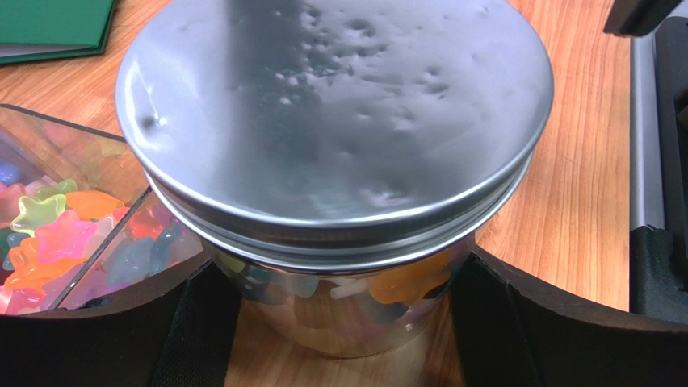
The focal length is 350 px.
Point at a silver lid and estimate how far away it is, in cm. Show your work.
Location: (333, 120)
Opposite edges: (124, 133), (539, 133)
Apparent size = 539 - 124 = 415 px
Actual size ≈ 6.7 cm
Distance from the camera = focal length × actual size / apparent size = 350 × 6.7 / 415 = 5.7 cm
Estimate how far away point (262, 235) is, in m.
0.051
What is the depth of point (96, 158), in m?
0.132
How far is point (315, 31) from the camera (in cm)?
7.1
